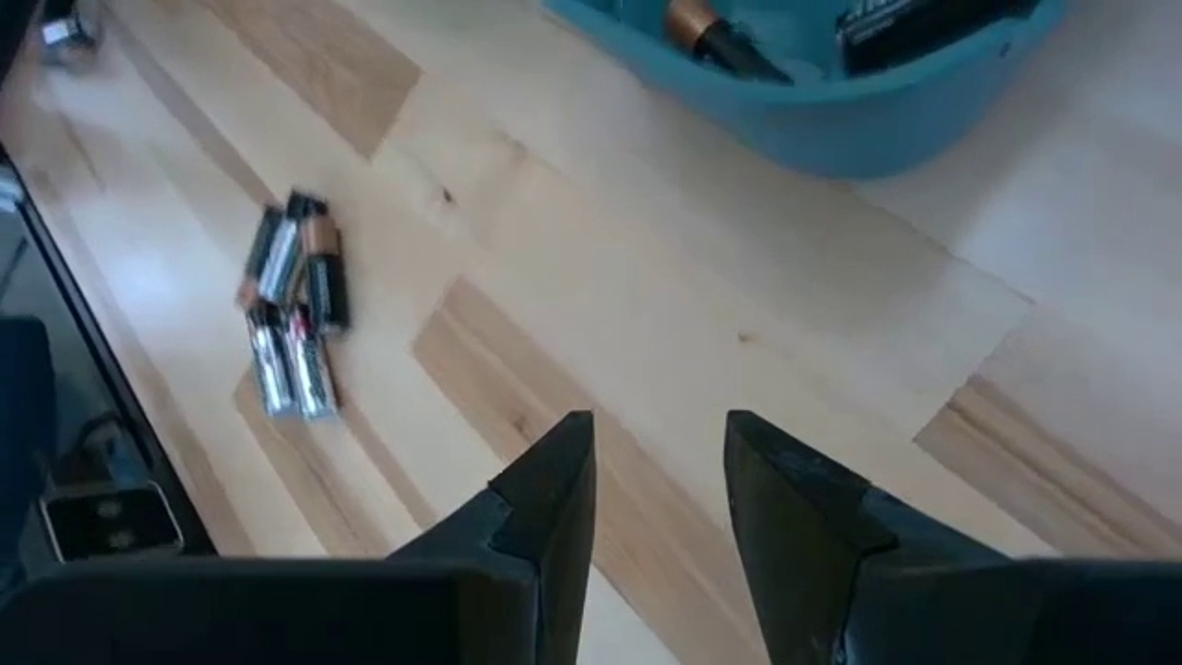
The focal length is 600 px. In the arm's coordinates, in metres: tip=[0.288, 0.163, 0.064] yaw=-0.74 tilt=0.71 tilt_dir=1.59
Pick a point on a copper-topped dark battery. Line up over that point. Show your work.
Copper-topped dark battery: at (305, 205)
Where the gripper would land: (761, 433)
Gap right in the image ≈ -0.188 m
Gap up in the image ≈ 0.095 m
Image right, in the arm's axes = (cos(yaw), sin(yaw)) = (cos(-0.74), sin(-0.74)) = (0.738, -0.674)
Image up, in the arm's axes = (-sin(yaw), cos(yaw)) = (0.674, 0.738)
Move = gap right × image right + gap up × image up = -0.188 × (0.738, -0.674) + 0.095 × (0.674, 0.738) = (-0.075, 0.197) m
New position = tip + move = (0.288, 0.163) + (-0.075, 0.197) = (0.213, 0.360) m
Length of the move = √((-0.075)² + 0.197²) = 0.211 m
Lined up before the move (within 0.02 m)? 0.211 ≥ 0.02, so no
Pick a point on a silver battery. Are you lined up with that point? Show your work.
Silver battery: at (285, 257)
Where the gripper would land: (761, 433)
Gap right in the image ≈ -0.196 m
Gap up in the image ≈ 0.073 m
Image right, in the arm's axes = (cos(yaw), sin(yaw)) = (cos(-0.74), sin(-0.74)) = (0.738, -0.674)
Image up, in the arm's axes = (-sin(yaw), cos(yaw)) = (0.674, 0.738)
Move = gap right × image right + gap up × image up = -0.196 × (0.738, -0.674) + 0.073 × (0.674, 0.738) = (-0.095, 0.186) m
New position = tip + move = (0.288, 0.163) + (-0.095, 0.186) = (0.193, 0.349) m
Length of the move = √((-0.095)² + 0.186²) = 0.209 m
Lined up (within 0.02 m)? 0.209 ≥ 0.02, so no
